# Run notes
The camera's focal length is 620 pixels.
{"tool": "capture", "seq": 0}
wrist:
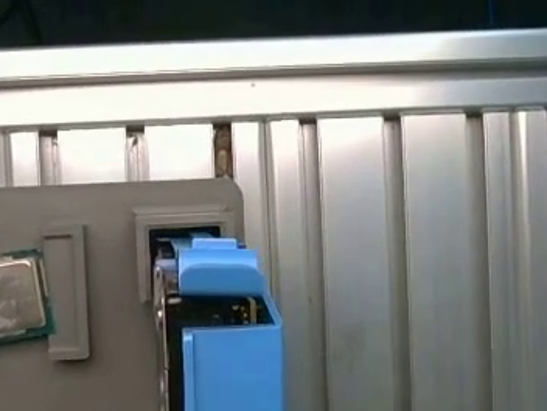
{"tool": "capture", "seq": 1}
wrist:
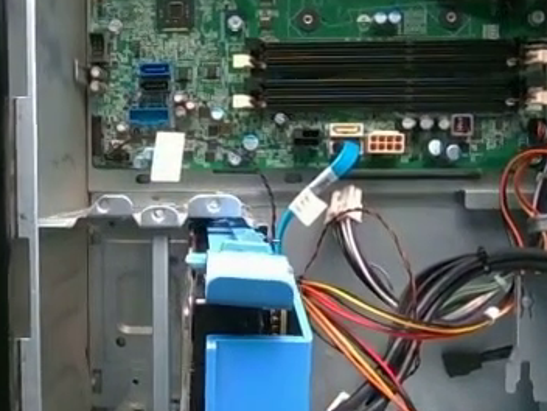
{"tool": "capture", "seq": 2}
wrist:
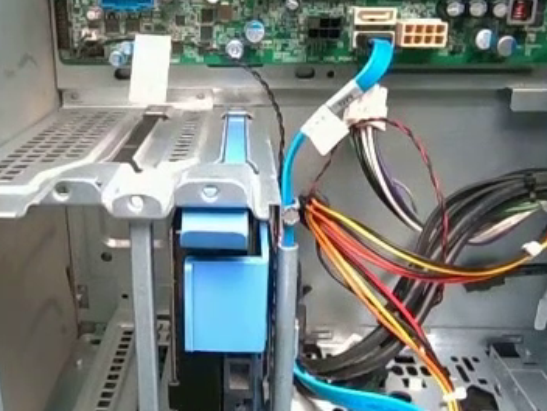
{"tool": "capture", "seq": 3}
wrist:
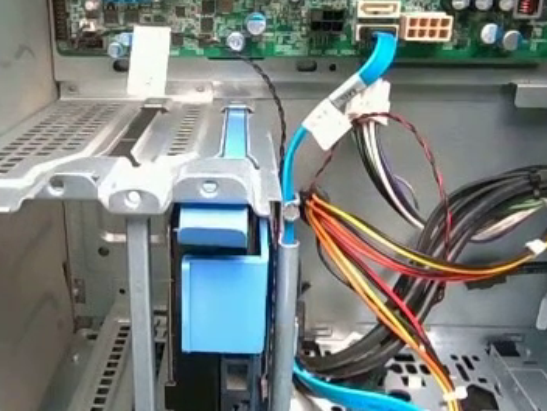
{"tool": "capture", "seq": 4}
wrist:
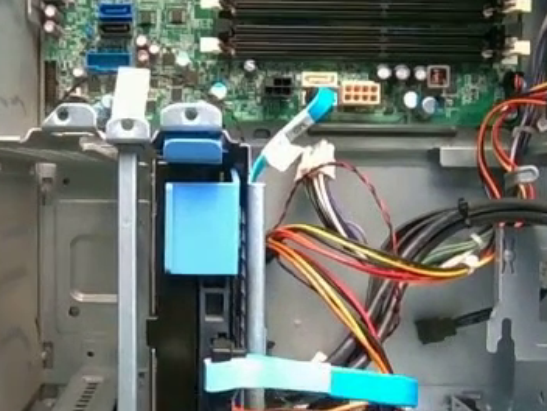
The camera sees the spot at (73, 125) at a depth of 17 cm.
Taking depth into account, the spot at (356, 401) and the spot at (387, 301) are 11 cm apart.
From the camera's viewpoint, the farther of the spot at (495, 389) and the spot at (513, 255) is the spot at (495, 389).
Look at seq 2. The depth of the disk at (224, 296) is 16 cm.
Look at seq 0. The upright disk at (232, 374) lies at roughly 12 cm from the camera.
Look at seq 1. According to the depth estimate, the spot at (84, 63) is 33 cm from the camera.
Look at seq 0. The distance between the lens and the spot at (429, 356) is 30 cm.
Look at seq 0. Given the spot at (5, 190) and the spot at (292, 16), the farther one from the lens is the spot at (292, 16).
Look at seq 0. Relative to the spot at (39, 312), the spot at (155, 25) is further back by 84 cm.
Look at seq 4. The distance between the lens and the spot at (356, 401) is 18 cm.
